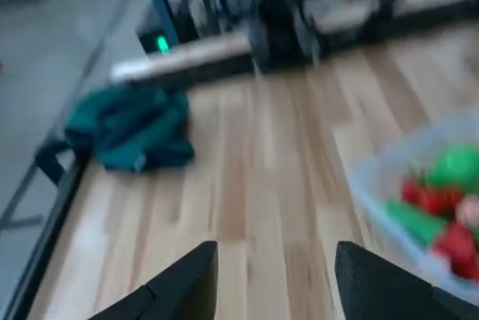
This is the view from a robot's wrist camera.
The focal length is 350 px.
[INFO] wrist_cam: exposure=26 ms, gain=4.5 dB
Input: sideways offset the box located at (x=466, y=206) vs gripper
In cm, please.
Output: 19.8 centimeters to the right
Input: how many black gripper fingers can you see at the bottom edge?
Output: two fingers
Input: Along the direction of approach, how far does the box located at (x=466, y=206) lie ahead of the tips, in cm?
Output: 22.0 centimeters
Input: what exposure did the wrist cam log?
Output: The logged exposure is 26 ms.
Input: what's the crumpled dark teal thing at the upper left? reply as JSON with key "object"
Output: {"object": "cloth"}
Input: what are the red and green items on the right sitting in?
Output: The red and green items are in a pale, whitish bin.
